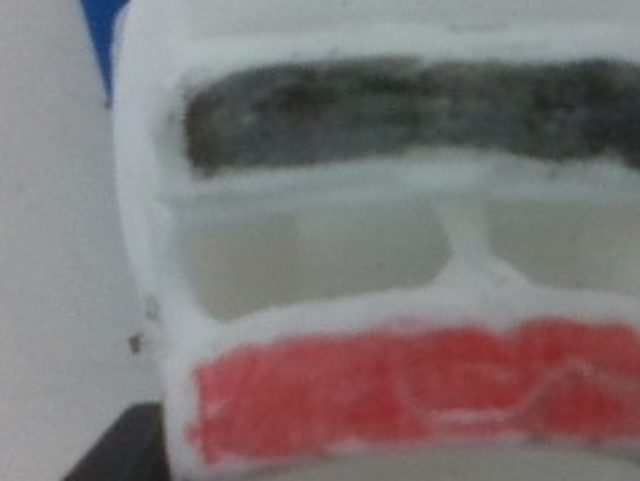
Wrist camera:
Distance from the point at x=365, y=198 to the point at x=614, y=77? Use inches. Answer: About 0.9 inches apart.
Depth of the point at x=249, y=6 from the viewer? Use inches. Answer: Close to 4.0 inches.
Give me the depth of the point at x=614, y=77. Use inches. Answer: Close to 3.9 inches.
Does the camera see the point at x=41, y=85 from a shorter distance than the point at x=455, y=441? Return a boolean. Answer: false
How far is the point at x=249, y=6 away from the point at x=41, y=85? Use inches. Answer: Straight line: 2.1 inches.
